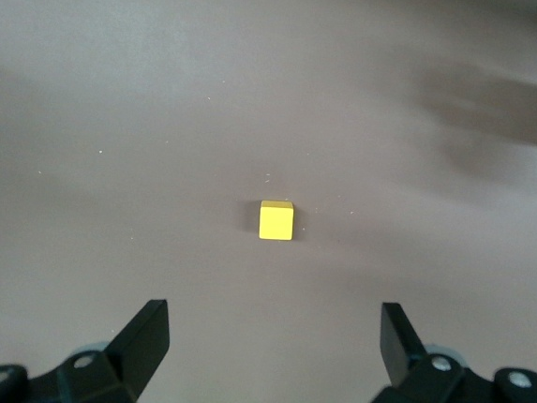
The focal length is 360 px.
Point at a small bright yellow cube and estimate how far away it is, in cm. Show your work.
Location: (275, 213)
Opposite edges: (275, 239), (277, 202)
Apparent span = √((277 - 275)² + (239 - 202)²) = 37 px
Real span ≈ 5.7 cm
Distance from the camera = focal length × real span / apparent span = 360 × 5.7 / 37 = 55.5 cm
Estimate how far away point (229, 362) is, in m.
0.633
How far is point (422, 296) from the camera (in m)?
0.630
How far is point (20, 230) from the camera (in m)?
0.580
